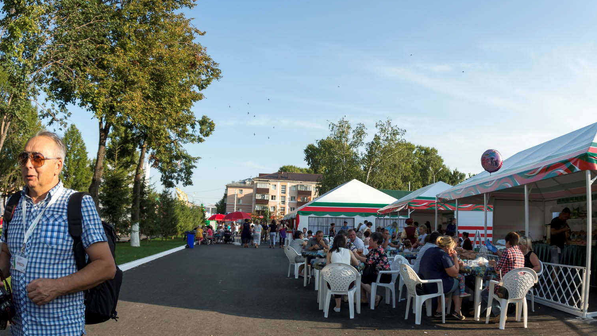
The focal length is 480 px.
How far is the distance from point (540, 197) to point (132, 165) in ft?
81.6

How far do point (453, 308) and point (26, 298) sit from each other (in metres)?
7.26

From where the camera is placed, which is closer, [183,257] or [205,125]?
[183,257]

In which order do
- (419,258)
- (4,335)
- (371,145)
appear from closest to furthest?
(4,335) < (419,258) < (371,145)

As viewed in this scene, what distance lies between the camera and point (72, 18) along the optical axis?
1238 cm

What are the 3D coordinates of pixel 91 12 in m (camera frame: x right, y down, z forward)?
(-5.53, -4.15, 13.28)

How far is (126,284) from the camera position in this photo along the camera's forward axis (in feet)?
35.6

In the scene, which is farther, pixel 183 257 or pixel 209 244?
pixel 209 244

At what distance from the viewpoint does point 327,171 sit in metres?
54.6

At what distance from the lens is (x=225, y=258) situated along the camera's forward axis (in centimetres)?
2009

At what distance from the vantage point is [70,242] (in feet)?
7.70

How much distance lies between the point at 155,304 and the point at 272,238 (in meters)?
26.1

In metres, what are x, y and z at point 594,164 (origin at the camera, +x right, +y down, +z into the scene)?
(4.74, -0.05, 7.46)

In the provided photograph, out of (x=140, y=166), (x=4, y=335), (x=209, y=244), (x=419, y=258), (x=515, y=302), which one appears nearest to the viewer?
(x=4, y=335)

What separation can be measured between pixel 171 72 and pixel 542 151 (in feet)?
43.6

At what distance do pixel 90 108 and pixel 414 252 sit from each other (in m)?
10.5

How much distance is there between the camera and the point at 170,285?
1092 centimetres

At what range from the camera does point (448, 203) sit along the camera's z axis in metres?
18.6

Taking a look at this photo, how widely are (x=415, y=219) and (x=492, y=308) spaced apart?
23598mm

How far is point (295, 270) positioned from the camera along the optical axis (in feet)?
44.5

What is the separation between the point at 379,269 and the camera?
8.74 metres

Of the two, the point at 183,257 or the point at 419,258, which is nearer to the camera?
the point at 419,258

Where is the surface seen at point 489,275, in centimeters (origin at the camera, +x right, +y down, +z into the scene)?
(314, 176, 761)
